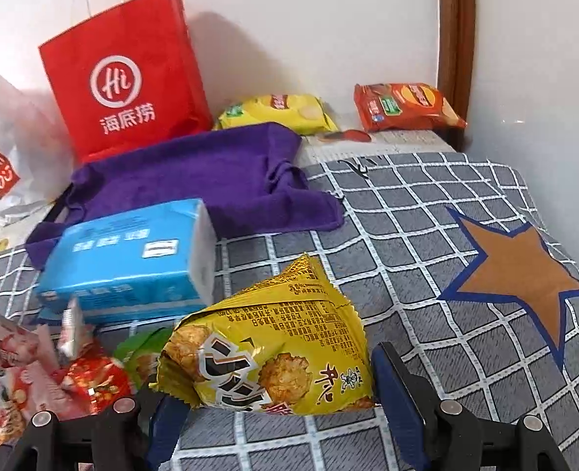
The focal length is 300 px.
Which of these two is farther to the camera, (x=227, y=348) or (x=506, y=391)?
(x=506, y=391)

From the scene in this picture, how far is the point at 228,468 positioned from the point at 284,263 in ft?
0.554

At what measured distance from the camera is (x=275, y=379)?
3.14 inches

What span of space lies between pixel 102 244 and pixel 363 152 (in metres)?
0.340

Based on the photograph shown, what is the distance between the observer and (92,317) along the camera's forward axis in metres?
0.214

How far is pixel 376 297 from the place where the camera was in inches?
8.68

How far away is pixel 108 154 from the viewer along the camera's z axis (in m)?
0.419

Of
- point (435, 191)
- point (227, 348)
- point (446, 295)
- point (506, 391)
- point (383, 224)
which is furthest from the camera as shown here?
point (435, 191)

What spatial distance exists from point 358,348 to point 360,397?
17mm

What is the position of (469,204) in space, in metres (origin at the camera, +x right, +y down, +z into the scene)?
(0.205, -0.040, 0.302)

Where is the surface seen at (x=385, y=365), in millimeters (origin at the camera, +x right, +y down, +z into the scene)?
(31, 41, 88)

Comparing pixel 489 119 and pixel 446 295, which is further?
pixel 489 119

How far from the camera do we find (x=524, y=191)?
34.7 cm

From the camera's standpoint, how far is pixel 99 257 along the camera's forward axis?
0.203 m

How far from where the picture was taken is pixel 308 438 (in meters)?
0.147

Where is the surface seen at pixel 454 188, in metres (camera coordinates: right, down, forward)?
(0.197, -0.061, 0.325)

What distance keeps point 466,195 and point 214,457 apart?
0.357m

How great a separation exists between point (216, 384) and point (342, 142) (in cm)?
40.9

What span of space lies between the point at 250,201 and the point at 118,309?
14.8 cm

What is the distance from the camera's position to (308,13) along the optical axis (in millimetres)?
424

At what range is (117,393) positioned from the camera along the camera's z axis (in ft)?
0.541

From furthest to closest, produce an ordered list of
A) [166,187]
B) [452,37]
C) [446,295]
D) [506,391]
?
[452,37] > [166,187] > [446,295] > [506,391]

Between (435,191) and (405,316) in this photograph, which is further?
(435,191)
